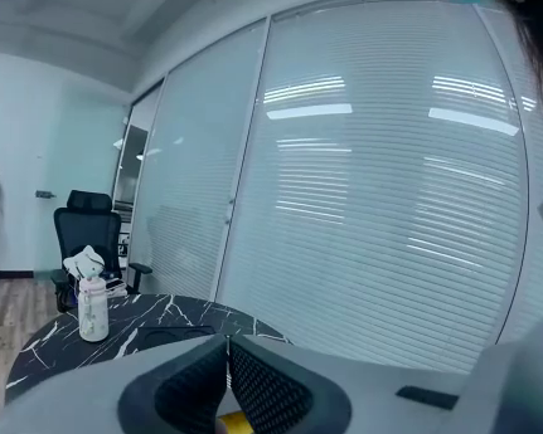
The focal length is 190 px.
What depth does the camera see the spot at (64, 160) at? Close to 52.8 inches.
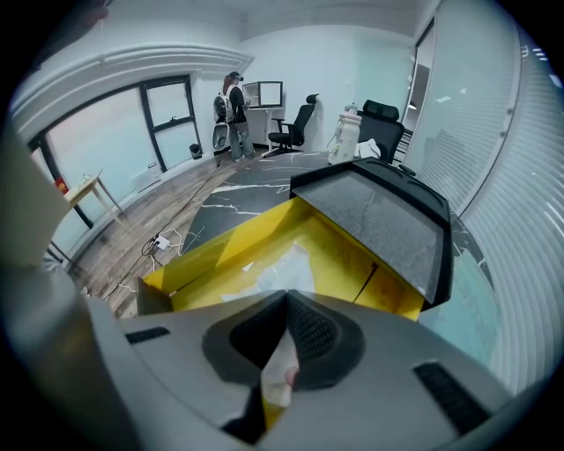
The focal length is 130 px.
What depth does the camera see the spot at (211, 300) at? Close to 5.1 inches.
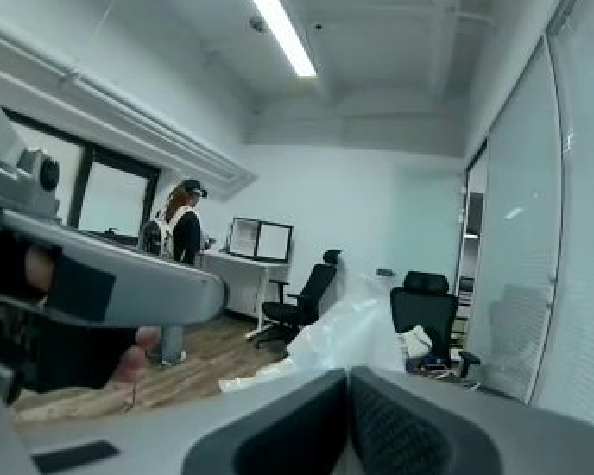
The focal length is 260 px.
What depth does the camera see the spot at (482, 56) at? Close to 76.3 inches.
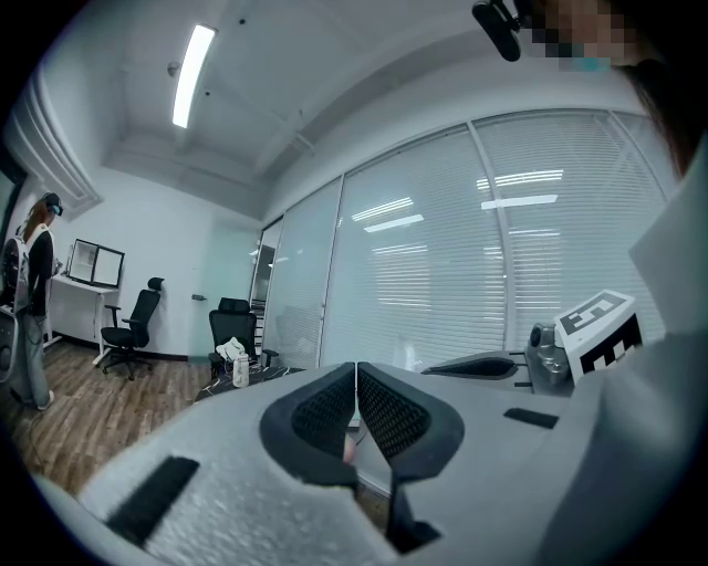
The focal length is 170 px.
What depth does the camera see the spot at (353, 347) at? Close to 39.7 inches.
